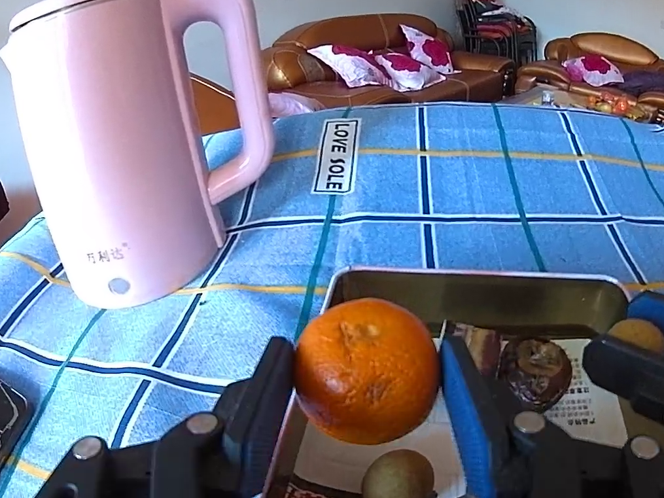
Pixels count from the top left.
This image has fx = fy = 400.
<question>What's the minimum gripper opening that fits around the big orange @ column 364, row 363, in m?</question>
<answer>Looks like 0.041 m.</answer>
